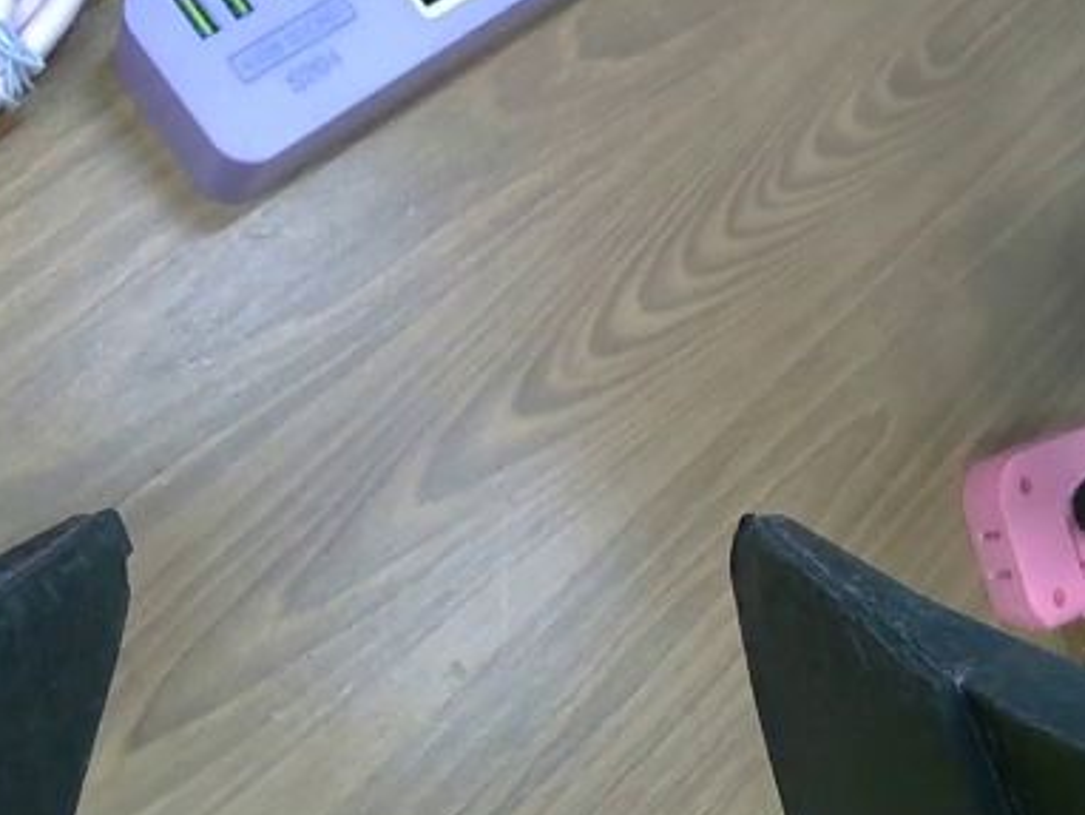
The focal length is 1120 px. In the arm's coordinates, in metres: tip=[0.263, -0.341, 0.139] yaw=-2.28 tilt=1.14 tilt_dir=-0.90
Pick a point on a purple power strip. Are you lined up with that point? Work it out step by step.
Purple power strip: pixel (279, 35)
Where the gripper would land if it went straight down: (251, 588)
Offset right in the picture ≈ -0.006 m (measured parallel to the ground, though from here the point appears right of the landing spot)
Offset up in the picture ≈ 0.122 m
Picture right, in the arm's axes = (cos(yaw), sin(yaw)) = (cos(-2.28), sin(-2.28)) = (-0.651, -0.759)
Picture up, in the arm's axes = (-sin(yaw), cos(yaw)) = (0.759, -0.651)
Move = offset right * picture right + offset up * picture up = -0.006 * (-0.651, -0.759) + 0.122 * (0.759, -0.651) = (0.097, -0.075) m
Target = tip + move = (0.263, -0.341) + (0.097, -0.075) = (0.360, -0.416) m
Length of the move = sqrt(0.097^2 + (-0.075)^2) = 0.123 m
Lined up (within 0.02 m)? 0.123 >= 0.02, so no
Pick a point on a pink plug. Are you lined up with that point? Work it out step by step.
Pink plug: pixel (1055, 575)
Where the gripper would land if it went straight down: (251, 588)
Offset right in the picture ≈ 0.245 m
Offset up in the picture ≈ 0.008 m
Picture right, in the arm's axes = (cos(yaw), sin(yaw)) = (cos(-2.28), sin(-2.28)) = (-0.651, -0.759)
Picture up, in the arm's axes = (-sin(yaw), cos(yaw)) = (0.759, -0.651)
Move = offset right * picture right + offset up * picture up = 0.245 * (-0.651, -0.759) + 0.008 * (0.759, -0.651) = (-0.153, -0.191) m
Target = tip + move = (0.263, -0.341) + (-0.153, -0.191) = (0.110, -0.532) m
Length of the move = sqrt((-0.153)^2 + (-0.191)^2) = 0.245 m
Lined up (within 0.02 m)? 0.245 >= 0.02, so no
